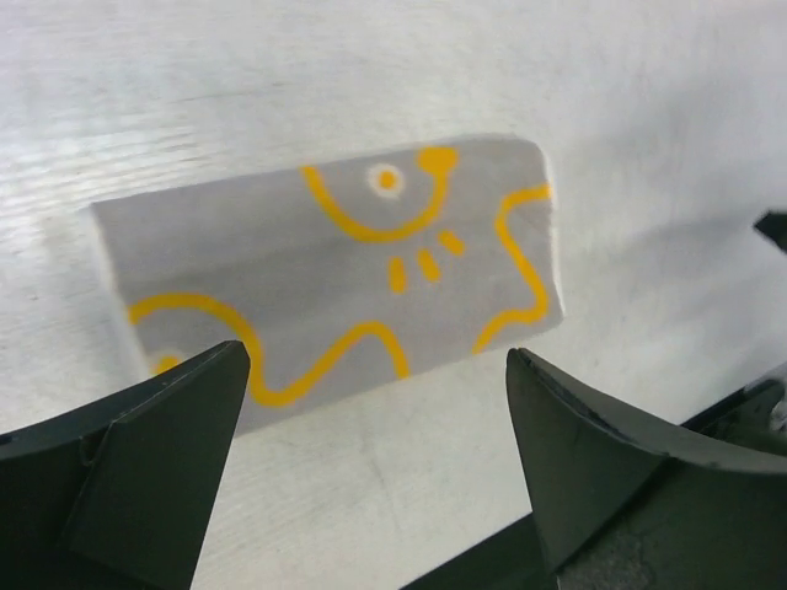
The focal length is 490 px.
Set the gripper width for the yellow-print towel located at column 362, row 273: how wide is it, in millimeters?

129

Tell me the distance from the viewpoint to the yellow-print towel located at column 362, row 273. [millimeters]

275

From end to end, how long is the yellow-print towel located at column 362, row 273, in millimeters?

262

